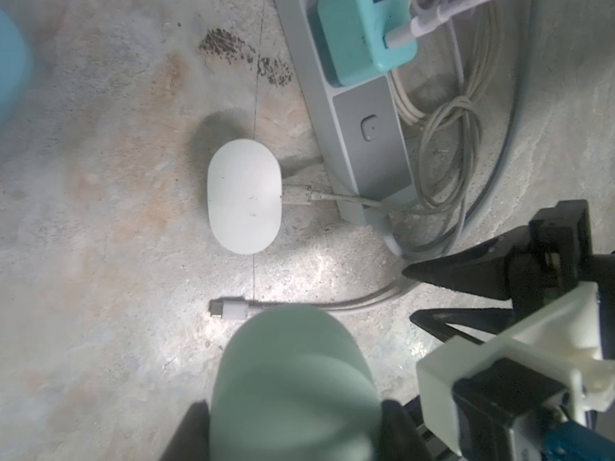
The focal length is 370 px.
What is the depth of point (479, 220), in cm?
30.0
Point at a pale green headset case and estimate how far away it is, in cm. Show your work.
Pixel: (295, 370)
Opposite edges: (210, 415), (381, 415)
Size in the image = 381 - 210 = 171 px
True size ≈ 3.9 cm
Distance from the camera = focal length * true size / size in the image = 370 * 3.9 / 171 = 8.4 cm
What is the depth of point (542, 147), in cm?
31.6
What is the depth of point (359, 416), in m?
0.082
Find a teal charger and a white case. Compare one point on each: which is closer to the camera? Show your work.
Teal charger: at (363, 22), depth ≈ 15.9 cm
White case: at (243, 196), depth ≈ 19.6 cm
Compare the depths: 15.9 < 19.6
Closer to the camera: teal charger
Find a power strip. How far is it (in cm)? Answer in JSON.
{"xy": [371, 136], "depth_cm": 21.8}
